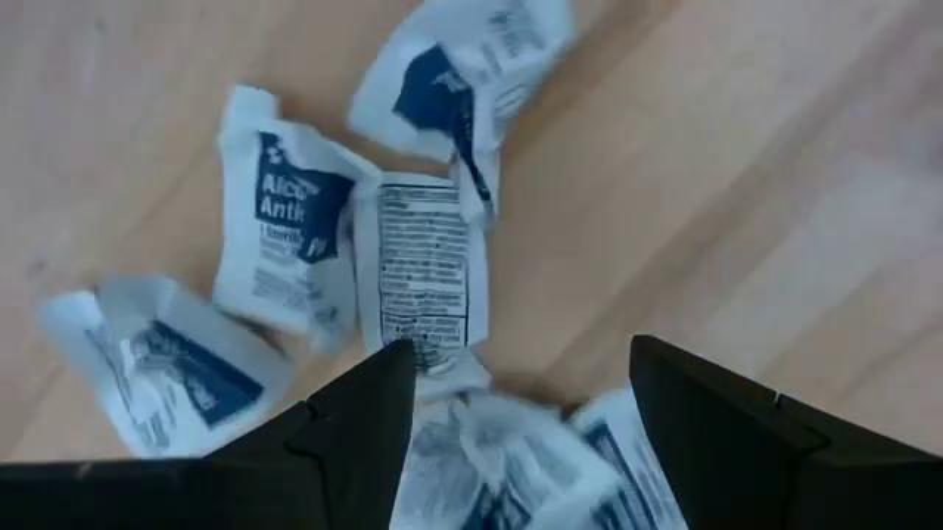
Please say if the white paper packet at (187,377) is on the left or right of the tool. Left!
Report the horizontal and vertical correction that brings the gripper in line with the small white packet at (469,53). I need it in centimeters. 1.1cm left and 6.3cm up.
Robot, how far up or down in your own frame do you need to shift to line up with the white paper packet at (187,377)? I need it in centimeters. Shift 0.5cm down to line up.
